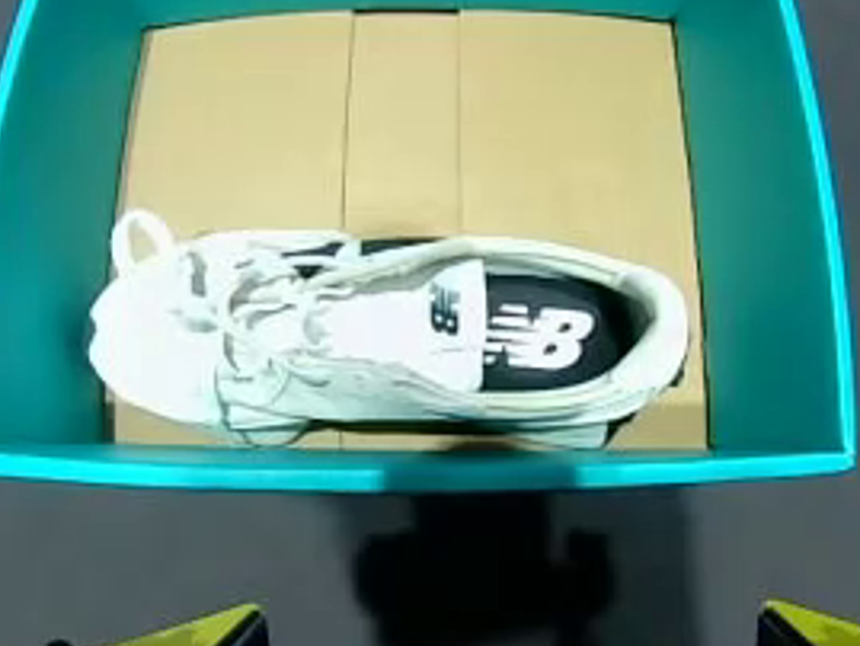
To reach the tongue, does the shoe need to go left or right, judging by the image? Answer: Right
The gripper's maximum opening is 0.05 m. Is the shoe too wide to go between the fingers? Answer: Yes
